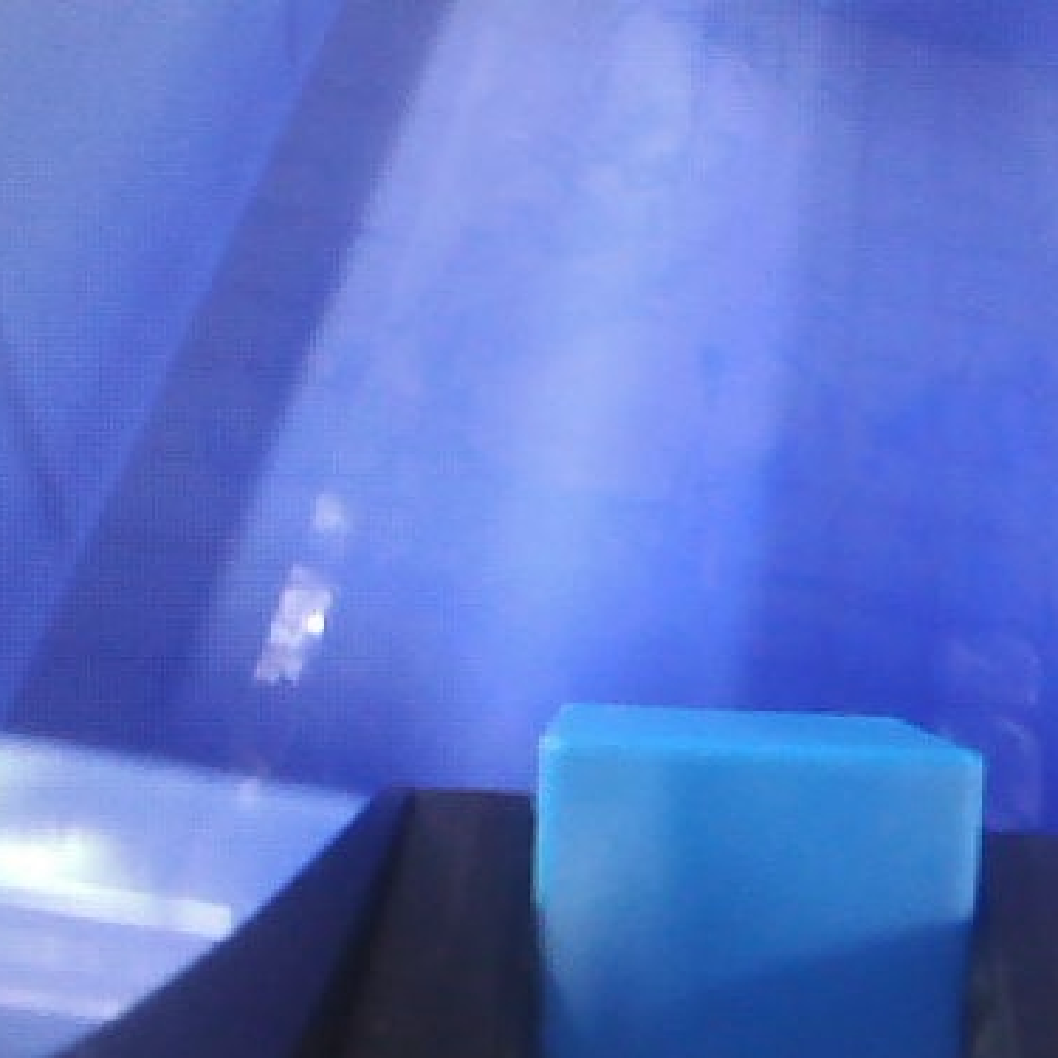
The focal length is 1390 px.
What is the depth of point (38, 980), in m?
0.20
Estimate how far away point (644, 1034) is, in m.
0.10
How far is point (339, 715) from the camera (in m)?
0.34
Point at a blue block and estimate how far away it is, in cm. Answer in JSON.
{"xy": [749, 876], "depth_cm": 10.0}
